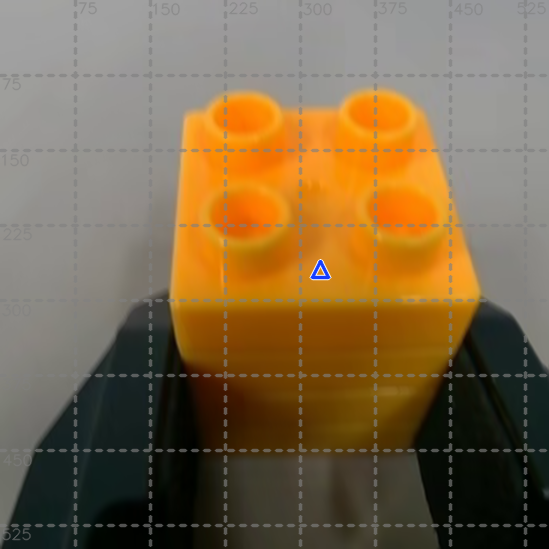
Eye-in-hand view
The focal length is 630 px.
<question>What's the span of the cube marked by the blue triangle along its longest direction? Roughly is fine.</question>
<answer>5 cm</answer>
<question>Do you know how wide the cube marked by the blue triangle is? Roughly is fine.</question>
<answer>3 cm</answer>
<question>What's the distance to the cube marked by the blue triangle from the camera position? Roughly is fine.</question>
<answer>7 cm</answer>
